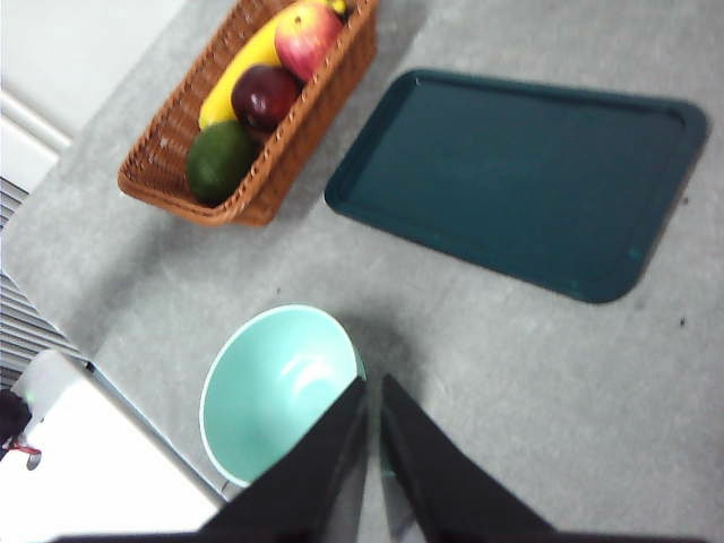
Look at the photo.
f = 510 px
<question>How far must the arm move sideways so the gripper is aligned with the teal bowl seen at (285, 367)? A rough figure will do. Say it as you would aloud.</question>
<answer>seven centimetres left</answer>
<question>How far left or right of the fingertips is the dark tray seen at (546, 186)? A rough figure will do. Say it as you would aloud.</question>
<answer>thirteen centimetres right</answer>
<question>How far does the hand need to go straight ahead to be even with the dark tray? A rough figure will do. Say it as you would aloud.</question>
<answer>twenty-seven centimetres</answer>
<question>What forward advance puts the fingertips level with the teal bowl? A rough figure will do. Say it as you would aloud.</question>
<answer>twenty-three centimetres</answer>
